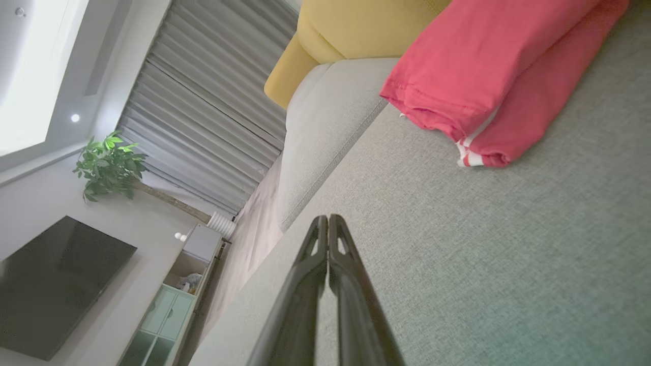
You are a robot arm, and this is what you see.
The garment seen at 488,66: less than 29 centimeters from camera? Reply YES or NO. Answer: YES
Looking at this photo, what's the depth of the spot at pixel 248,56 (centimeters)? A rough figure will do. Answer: 315 centimeters
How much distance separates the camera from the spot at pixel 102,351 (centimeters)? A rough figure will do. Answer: 181 centimeters
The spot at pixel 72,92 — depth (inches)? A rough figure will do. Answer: 104 inches
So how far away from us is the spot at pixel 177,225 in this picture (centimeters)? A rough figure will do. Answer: 323 centimeters
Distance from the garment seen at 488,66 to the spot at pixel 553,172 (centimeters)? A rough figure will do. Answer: 8 centimeters
